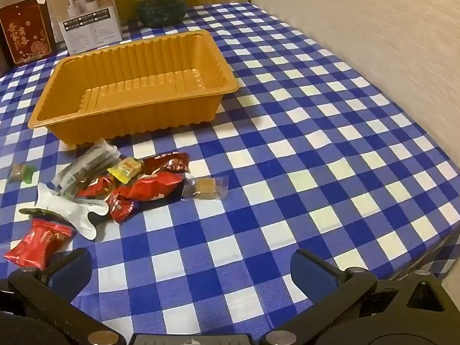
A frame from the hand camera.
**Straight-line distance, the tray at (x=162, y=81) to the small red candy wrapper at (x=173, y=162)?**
214 mm.

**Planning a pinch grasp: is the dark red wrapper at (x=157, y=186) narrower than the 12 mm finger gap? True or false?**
False.

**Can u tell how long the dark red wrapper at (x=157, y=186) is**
60 mm.

